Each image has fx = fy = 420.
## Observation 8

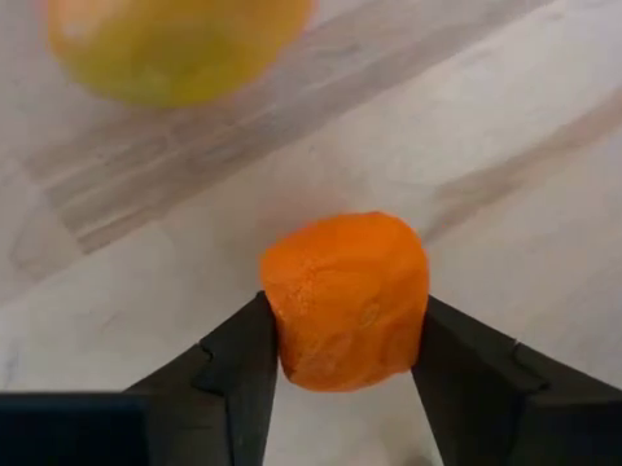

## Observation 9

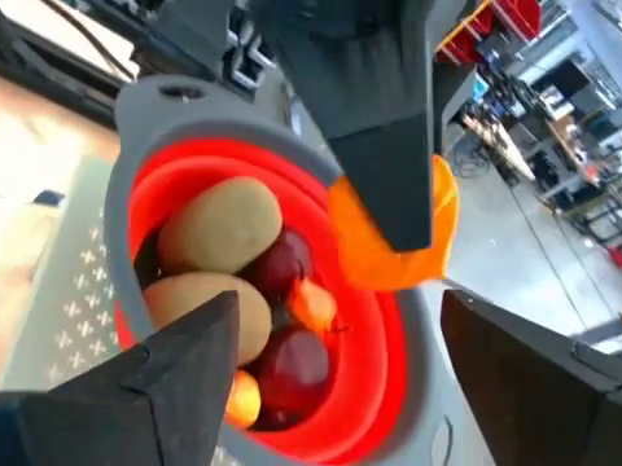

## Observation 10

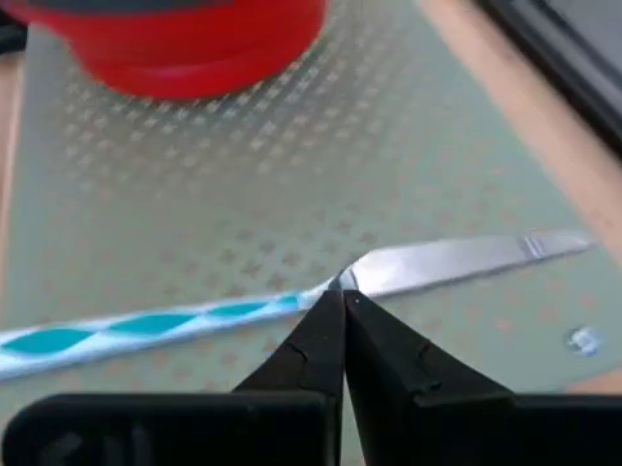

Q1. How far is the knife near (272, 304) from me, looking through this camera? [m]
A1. 0.150

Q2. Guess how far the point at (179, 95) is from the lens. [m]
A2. 0.192

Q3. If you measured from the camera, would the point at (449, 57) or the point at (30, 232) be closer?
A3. point at (30, 232)

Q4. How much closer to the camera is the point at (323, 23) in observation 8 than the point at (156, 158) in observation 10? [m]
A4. 0.078

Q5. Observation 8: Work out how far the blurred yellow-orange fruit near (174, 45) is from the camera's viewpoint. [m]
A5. 0.067

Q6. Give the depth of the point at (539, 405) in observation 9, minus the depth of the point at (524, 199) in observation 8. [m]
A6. -0.072

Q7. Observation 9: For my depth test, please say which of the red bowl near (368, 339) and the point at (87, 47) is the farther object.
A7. point at (87, 47)

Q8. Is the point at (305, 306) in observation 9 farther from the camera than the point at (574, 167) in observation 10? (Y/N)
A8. N.

